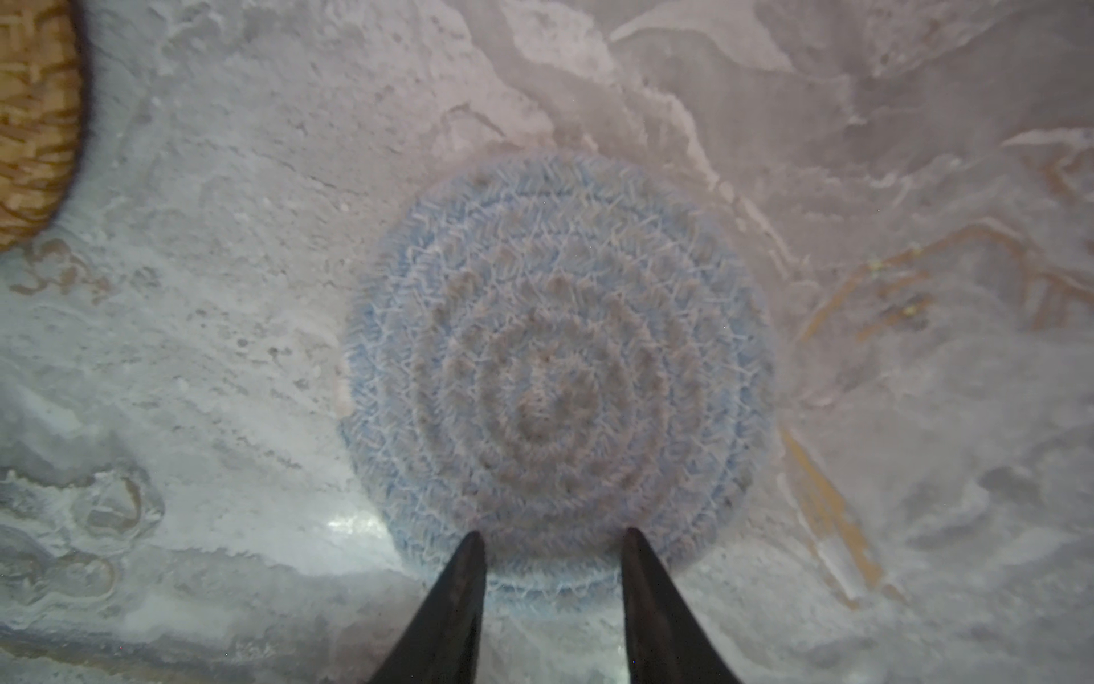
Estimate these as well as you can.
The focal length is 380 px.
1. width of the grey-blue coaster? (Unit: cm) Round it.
~10cm
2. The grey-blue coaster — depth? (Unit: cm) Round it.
~9cm
